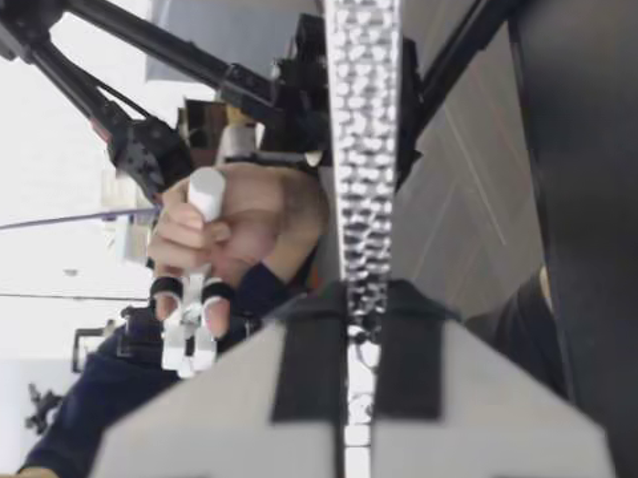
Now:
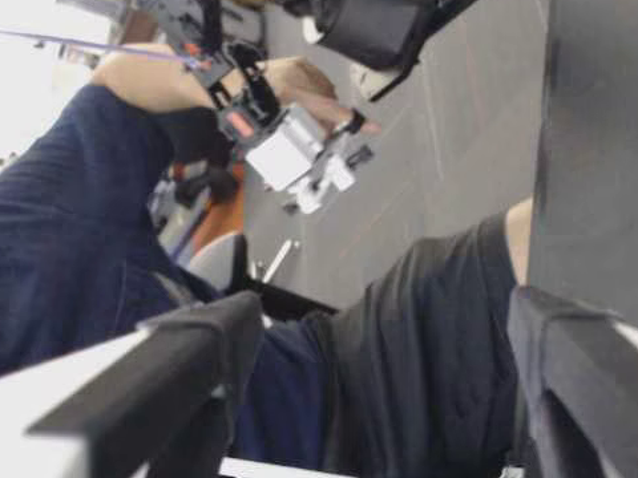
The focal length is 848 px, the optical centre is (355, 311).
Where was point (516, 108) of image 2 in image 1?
hidden
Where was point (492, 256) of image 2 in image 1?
[530, 319]
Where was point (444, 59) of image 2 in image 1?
[477, 128]
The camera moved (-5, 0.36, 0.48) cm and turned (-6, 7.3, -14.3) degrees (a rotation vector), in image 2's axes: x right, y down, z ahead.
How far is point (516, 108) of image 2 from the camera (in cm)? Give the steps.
Match in image 1: hidden, so can't triangulate
Estimated depth ≈ 182.0 cm
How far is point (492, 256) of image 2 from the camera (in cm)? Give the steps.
Match in image 1: (530, 319)
Lens distortion: small
Without the rotation = (530, 319) rotated by (6, -7.3, 14.3) degrees = (425, 261)
Shift in x = 425 - 492 = -67 px
Pixels from centre = 425 - 355 = 70 px
Depth = (focal length * move right - pixels from centre * move ahead) / shift = (848 * (-5) - 70 * 0.48) / (-67) = (-4240 - 33.6) / (-67) = -4273.6 / (-67) = 63.8 cm
